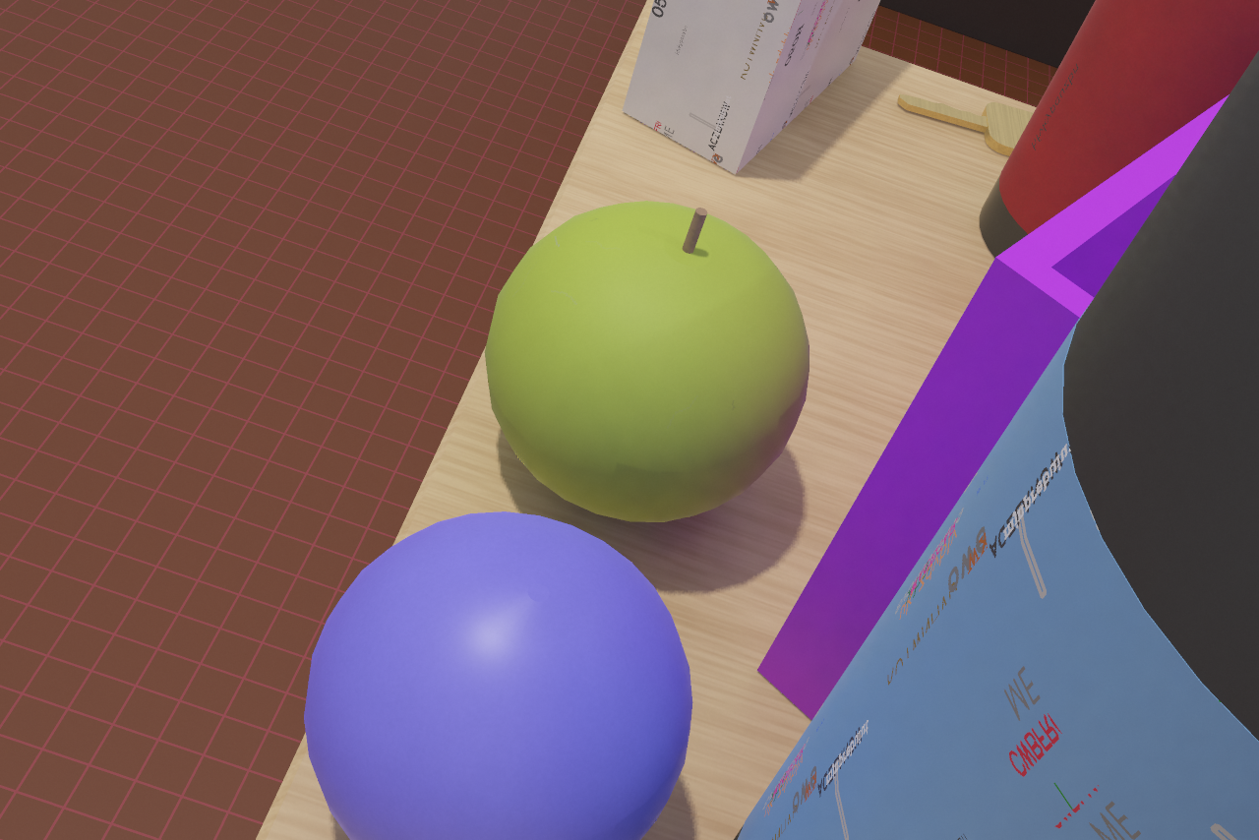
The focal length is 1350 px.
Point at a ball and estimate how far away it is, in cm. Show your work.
Position in the image: (499, 689)
Edges: (310, 675), (689, 675)
Apparent size = 689 - 310 = 379 px
Real size ~ 6.2 cm
Depth = focal length * real size / apparent size = 1350 * 6.2 / 379 = 22.1 cm
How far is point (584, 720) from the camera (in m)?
0.206
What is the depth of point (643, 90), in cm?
41.9
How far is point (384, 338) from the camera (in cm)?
166.8
